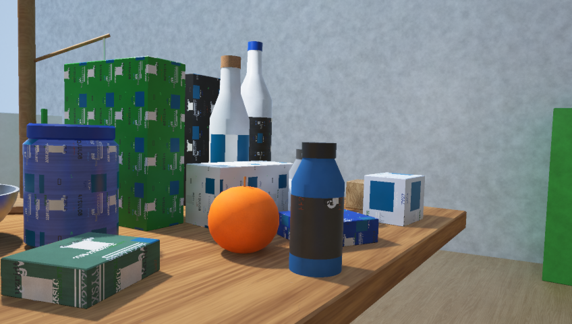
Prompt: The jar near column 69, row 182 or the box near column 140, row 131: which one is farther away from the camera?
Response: box

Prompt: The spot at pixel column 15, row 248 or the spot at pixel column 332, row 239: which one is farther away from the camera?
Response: spot at pixel column 15, row 248

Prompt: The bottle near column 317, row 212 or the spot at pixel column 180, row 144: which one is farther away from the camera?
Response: spot at pixel column 180, row 144

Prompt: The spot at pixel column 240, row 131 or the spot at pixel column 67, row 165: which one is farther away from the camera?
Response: spot at pixel column 240, row 131

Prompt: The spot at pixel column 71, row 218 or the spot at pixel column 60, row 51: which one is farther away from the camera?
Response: spot at pixel column 60, row 51

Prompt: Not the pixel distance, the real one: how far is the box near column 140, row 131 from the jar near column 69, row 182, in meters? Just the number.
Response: 0.117

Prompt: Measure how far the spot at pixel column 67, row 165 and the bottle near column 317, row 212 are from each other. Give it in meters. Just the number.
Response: 0.237

